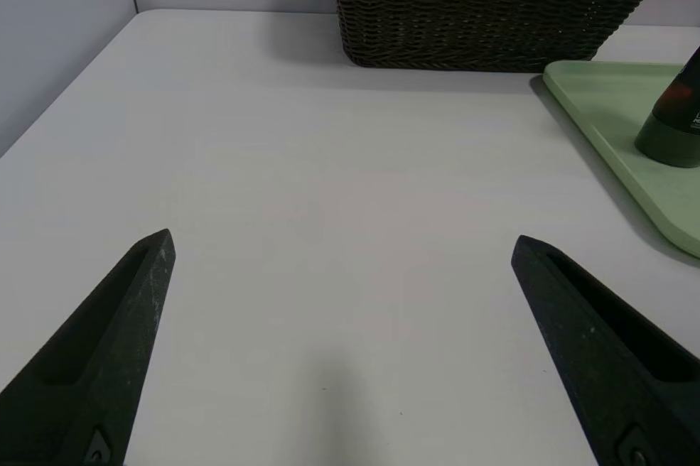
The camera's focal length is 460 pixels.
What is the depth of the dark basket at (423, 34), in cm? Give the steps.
Physical size ≈ 23.8 cm
Opposite edges: (341, 36), (609, 36)
Size in pixels = 609 - 341 = 268 px
Distance from the camera = focal length · physical size / size in pixels = 460 · 23.8 / 268 = 40.9 cm
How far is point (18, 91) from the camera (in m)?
0.359
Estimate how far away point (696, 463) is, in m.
0.065
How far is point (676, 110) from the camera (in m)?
0.301
